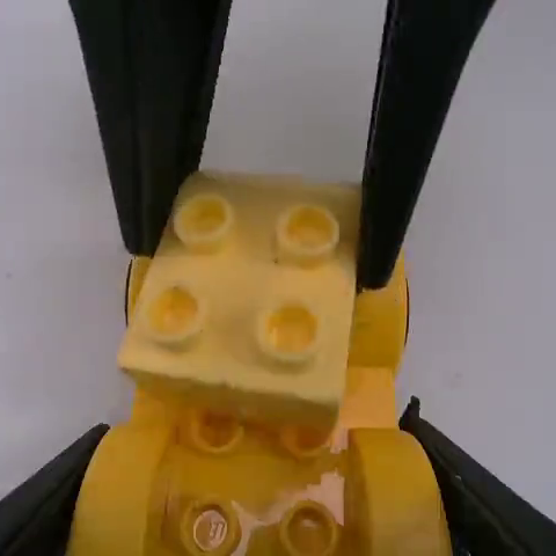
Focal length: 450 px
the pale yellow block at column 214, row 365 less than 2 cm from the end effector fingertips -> No.
